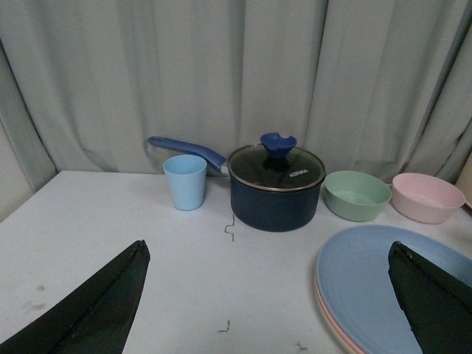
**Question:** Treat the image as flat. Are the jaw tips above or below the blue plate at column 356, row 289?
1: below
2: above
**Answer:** 2

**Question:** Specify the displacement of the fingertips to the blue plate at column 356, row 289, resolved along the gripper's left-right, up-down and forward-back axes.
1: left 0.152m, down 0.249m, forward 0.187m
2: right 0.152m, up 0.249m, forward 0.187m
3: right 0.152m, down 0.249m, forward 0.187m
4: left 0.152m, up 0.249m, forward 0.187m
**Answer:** 3

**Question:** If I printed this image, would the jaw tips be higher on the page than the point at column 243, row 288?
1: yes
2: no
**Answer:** 1

